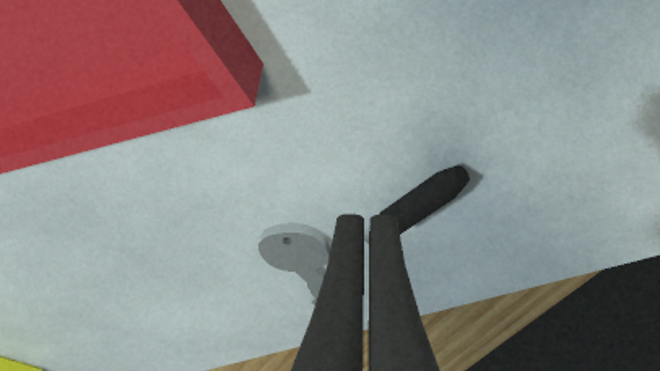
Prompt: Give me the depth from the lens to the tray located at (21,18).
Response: about 20.7 cm

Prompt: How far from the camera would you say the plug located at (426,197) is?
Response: about 24.0 cm

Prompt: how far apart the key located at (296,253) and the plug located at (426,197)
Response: about 5.7 cm

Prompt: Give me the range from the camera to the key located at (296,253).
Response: about 27.6 cm

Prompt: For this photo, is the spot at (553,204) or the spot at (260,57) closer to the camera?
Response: the spot at (260,57)

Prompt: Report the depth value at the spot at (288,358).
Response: about 34.6 cm

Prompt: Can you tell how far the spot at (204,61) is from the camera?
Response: about 19.5 cm

